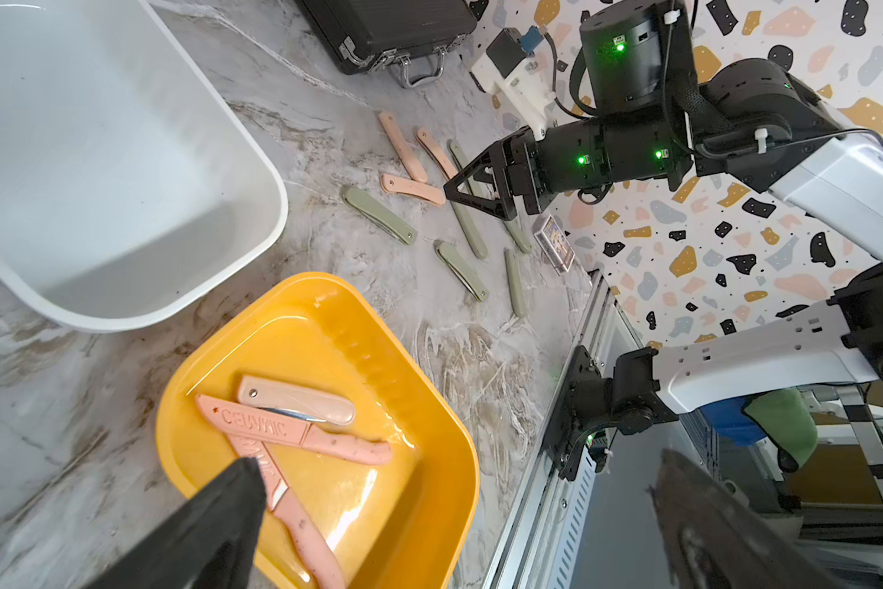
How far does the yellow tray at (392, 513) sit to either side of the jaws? 2.3 inches to the left
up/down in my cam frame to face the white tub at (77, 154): up
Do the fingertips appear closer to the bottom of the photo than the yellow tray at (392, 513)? no
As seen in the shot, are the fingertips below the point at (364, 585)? no
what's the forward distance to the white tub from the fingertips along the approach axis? 8.4 inches
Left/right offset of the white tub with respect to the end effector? 10.5 inches to the left
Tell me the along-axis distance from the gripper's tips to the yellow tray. 5.9 inches
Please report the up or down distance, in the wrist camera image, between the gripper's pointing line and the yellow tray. 10.3 inches down
